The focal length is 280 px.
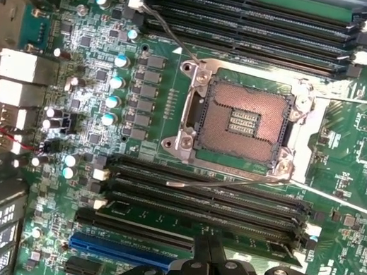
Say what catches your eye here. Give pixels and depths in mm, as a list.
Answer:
- motherboard (353, 147): 194 mm
- empty CPU socket (241, 122): 196 mm

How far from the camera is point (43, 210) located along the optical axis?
21.4cm

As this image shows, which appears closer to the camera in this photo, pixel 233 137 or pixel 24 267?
pixel 233 137

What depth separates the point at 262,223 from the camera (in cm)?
19.9

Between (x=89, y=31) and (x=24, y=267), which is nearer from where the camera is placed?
(x=89, y=31)

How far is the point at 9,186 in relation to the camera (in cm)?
20.1

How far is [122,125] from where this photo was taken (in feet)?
0.665

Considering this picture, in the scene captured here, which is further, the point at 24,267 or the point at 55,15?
the point at 24,267

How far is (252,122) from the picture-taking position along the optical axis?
196 millimetres

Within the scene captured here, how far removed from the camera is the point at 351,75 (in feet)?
0.564

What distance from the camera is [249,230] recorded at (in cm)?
20.4

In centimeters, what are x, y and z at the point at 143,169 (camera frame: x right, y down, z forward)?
(-2.9, 2.3, 20.0)

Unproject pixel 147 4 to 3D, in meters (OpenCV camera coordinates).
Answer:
(-0.024, -0.088, 0.182)

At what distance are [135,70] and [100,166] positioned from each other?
0.240 feet

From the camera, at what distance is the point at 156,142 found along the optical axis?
202mm

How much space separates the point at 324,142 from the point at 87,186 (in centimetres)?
17.5

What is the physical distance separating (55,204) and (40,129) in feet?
0.191

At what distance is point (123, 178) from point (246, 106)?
0.334 ft
